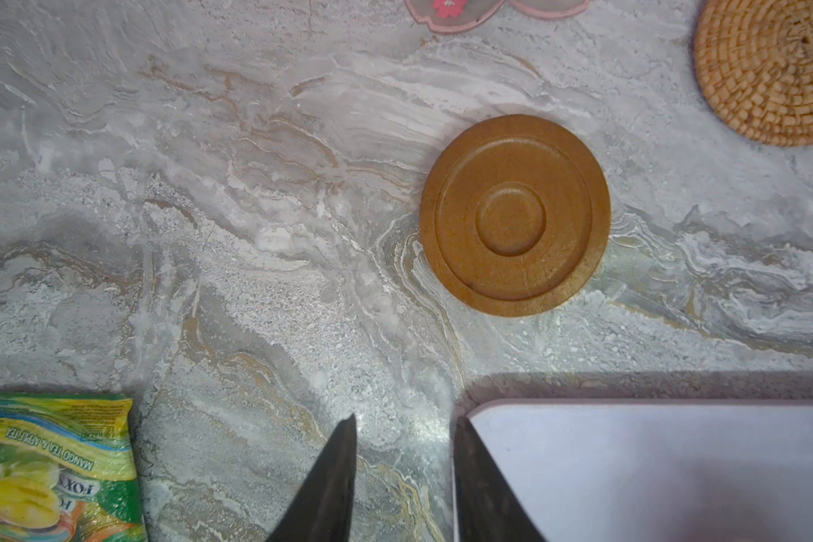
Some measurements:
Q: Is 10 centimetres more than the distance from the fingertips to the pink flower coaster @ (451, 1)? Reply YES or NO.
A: NO
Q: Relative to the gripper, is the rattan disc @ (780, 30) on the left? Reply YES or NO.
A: NO
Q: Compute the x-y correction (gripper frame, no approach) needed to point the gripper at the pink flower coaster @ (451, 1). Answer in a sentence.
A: Aligning the claw with the pink flower coaster @ (451, 1) in the end effector's frame takes 1.1 inches right and 5.0 inches up.
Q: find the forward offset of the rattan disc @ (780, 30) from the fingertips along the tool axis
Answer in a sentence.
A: In the gripper's forward direction, the gap from the tips to the rattan disc @ (780, 30) measures 5.6 inches.
